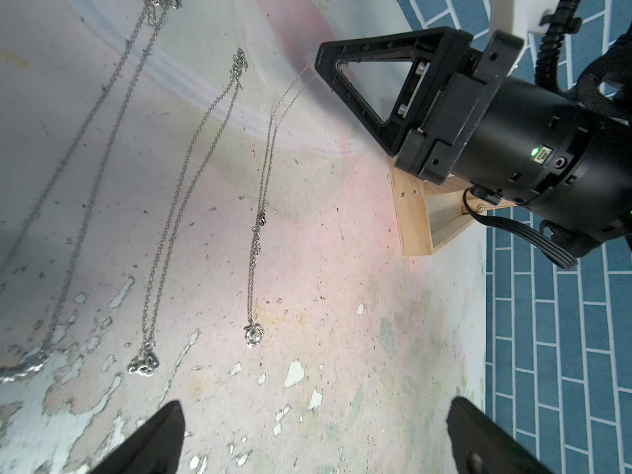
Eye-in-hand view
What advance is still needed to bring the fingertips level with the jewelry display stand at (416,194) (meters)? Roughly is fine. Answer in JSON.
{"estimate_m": 0.26}

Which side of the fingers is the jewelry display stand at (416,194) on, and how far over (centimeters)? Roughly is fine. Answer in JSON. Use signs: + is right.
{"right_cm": 12}

